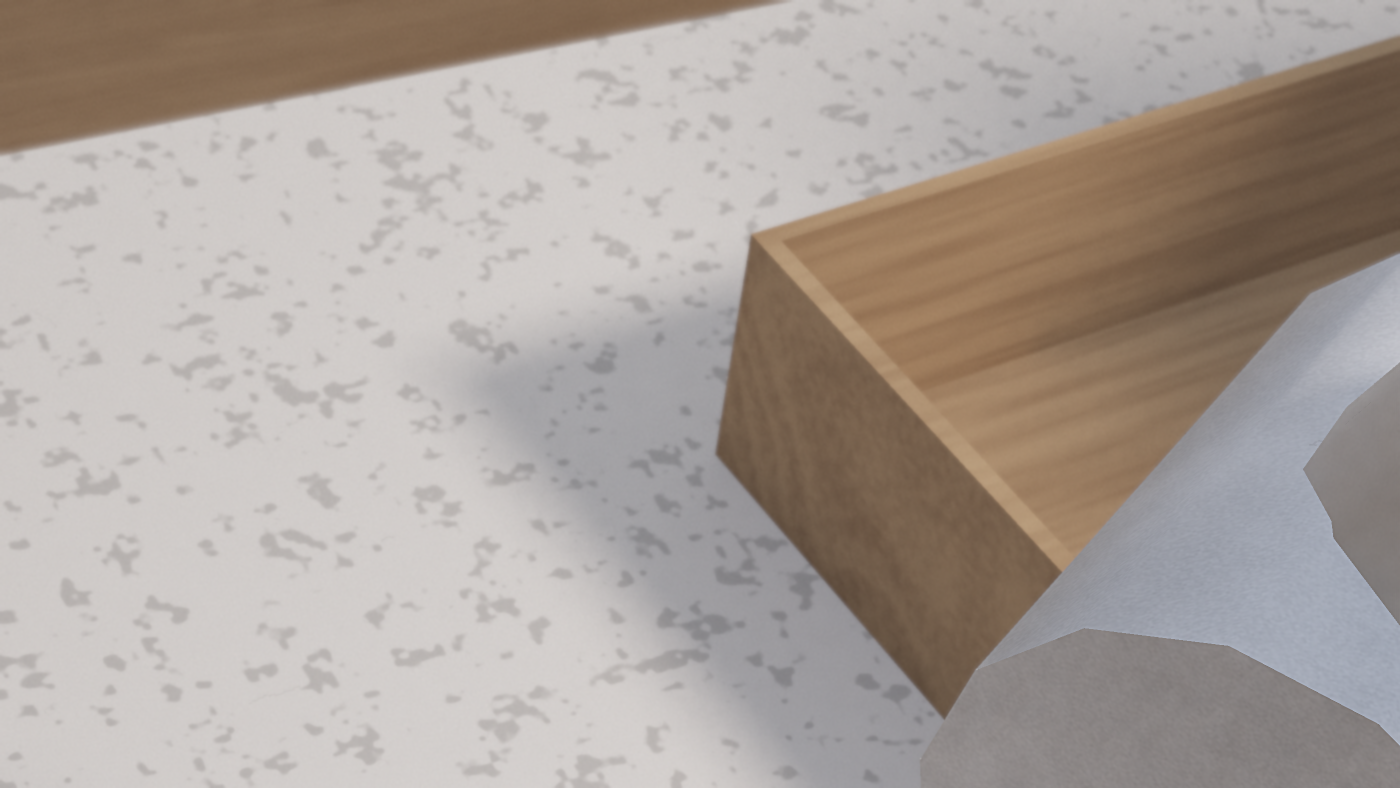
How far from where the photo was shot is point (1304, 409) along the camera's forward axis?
54.8 cm

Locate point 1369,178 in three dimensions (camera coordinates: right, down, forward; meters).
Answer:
(0.149, -0.048, 0.900)

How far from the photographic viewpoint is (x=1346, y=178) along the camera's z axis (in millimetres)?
895

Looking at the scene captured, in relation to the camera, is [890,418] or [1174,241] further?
[1174,241]

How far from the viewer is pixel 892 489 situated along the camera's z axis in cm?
78.2

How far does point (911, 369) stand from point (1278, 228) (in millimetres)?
98

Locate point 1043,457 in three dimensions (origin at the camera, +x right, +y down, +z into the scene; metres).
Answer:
(0.072, 0.013, 0.847)

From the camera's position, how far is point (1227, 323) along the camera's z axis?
0.887m

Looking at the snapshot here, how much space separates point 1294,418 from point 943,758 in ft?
0.217

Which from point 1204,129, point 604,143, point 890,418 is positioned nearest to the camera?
point 890,418

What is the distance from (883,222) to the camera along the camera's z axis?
0.815 m

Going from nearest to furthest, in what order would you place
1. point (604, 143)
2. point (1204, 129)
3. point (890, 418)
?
point (890, 418), point (1204, 129), point (604, 143)

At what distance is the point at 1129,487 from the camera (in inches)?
33.18

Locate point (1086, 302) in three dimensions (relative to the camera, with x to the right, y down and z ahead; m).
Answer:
(0.083, -0.020, 0.870)

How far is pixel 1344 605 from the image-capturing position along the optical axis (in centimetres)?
51.0

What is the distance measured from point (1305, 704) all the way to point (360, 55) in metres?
1.997

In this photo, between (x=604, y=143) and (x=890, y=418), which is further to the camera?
(x=604, y=143)

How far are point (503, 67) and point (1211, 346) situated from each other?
17.7 cm

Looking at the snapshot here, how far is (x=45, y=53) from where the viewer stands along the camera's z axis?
242.7cm

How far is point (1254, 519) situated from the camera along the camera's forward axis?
1.727 feet

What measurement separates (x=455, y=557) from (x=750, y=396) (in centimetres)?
6.8

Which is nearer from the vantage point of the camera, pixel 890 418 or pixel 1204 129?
pixel 890 418

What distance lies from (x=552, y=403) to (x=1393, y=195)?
20.3 cm
